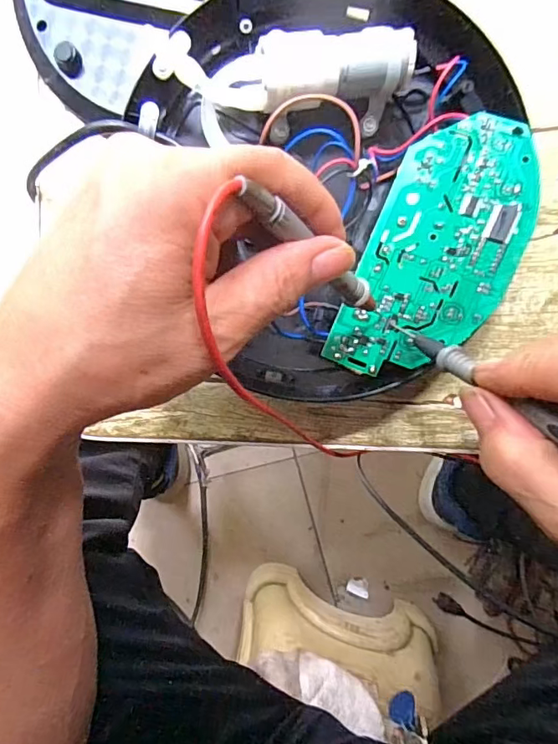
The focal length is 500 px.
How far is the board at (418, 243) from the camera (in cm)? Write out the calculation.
Endpoints: (488, 112), (373, 376)
Physical span ≈ 15.4 cm
Apparent span = √((488 − 373)² + (376 − 112)²) = 288 px
Depth = focal length × physical span ÷ apparent span = 500 × 15.4 ÷ 288 = 26.7 cm
